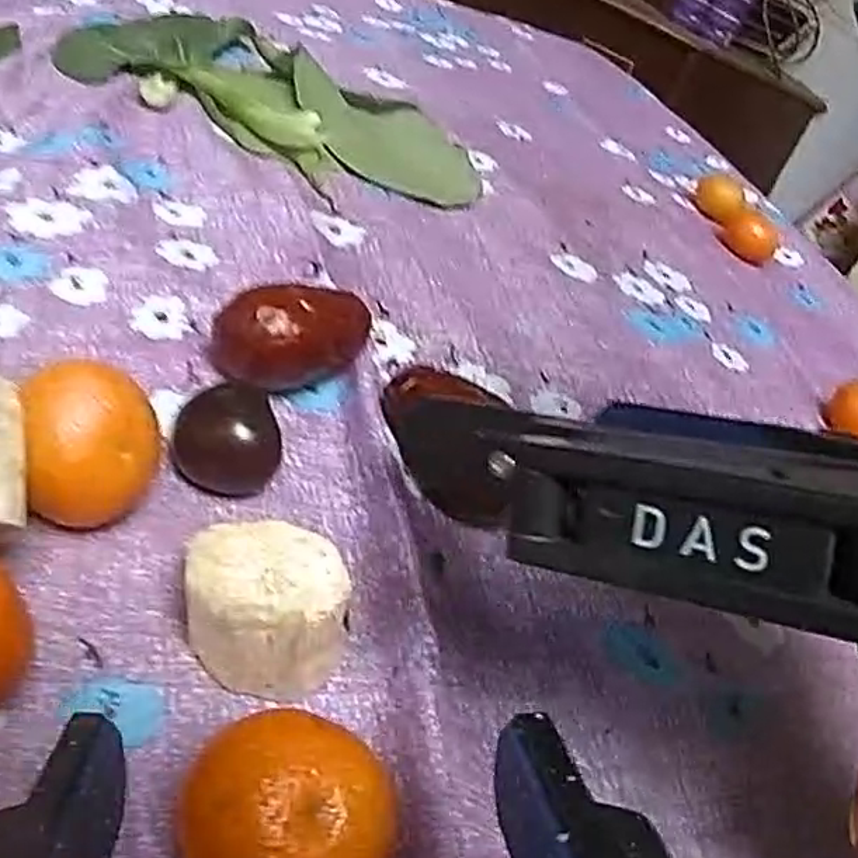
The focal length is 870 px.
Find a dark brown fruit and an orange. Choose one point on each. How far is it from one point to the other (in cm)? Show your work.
Dark brown fruit: pixel (280, 337), depth ≈ 22.1 cm
Orange: pixel (287, 801), depth ≈ 13.1 cm
Offset in the image plane ≈ 9.0 cm
Depth offset = 22.1 - 13.1 = 9.0 cm
Distance = √(offset in the image plane² + depth offset²) = √(9.0² + 9.0²) = 12.7 cm
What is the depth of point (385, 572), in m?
0.206
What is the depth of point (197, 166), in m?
0.313
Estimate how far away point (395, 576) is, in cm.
20.6
